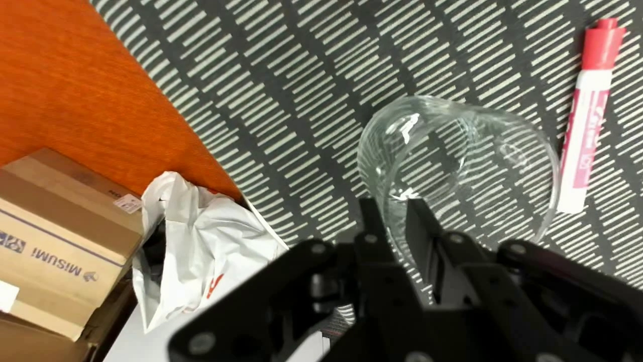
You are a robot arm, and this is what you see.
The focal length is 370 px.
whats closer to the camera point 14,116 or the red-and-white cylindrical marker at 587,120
The red-and-white cylindrical marker at 587,120
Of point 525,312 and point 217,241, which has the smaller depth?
Point 525,312
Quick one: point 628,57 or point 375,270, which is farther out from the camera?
Point 628,57
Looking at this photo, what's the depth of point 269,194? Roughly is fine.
~250 mm
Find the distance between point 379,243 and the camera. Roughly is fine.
~126 mm
